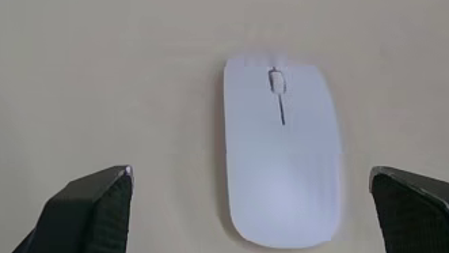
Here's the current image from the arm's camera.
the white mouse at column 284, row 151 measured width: 2.1 inches
